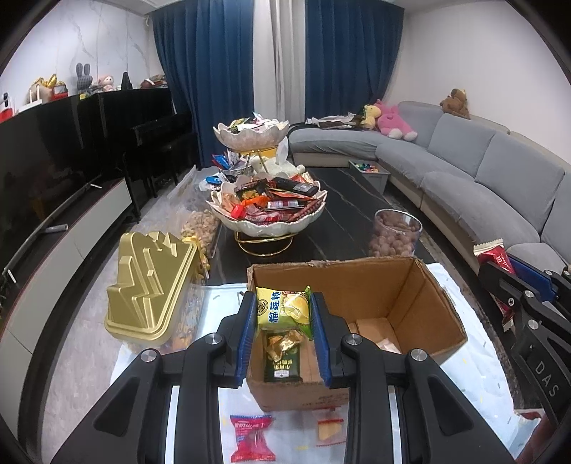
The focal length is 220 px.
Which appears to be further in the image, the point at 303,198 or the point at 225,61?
the point at 225,61

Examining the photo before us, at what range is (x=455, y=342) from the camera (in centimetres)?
17.5

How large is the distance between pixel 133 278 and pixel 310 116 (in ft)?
8.456

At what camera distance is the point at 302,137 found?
1.725m

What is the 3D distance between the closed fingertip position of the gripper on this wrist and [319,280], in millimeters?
159

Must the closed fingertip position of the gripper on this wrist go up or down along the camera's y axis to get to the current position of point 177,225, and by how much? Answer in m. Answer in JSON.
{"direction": "up", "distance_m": 0.074}

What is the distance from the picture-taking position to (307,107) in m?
2.197

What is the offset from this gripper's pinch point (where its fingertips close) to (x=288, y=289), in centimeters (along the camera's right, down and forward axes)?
(0.8, 2.7, 15.7)

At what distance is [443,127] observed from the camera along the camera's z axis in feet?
4.578

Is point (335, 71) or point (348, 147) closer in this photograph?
point (348, 147)

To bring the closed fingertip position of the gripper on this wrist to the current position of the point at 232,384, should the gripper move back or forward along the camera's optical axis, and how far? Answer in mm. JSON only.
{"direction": "back", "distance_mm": 68}

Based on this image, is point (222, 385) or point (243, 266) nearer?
point (222, 385)

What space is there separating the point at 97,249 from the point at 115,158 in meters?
0.718

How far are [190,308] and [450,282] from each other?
55.1 centimetres

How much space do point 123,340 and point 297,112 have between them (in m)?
2.635

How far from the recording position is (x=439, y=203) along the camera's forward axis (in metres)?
0.958

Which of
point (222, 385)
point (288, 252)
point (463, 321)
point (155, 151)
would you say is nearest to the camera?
point (222, 385)

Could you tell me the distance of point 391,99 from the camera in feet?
7.023

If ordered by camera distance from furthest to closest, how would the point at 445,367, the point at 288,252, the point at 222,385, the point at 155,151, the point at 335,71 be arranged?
the point at 335,71, the point at 155,151, the point at 288,252, the point at 445,367, the point at 222,385

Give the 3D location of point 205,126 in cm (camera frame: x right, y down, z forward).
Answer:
(-90.0, -134.0, 216.7)

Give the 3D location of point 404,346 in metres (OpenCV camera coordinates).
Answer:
(0.196, 0.167, 0.286)

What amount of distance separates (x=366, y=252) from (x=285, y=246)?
202mm

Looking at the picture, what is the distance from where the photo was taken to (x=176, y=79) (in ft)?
5.953

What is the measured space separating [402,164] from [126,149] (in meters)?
1.967

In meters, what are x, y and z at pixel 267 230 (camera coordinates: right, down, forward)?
(-0.030, -0.025, 0.430)

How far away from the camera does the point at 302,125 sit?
1.984m

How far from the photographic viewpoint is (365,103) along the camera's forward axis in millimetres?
2142
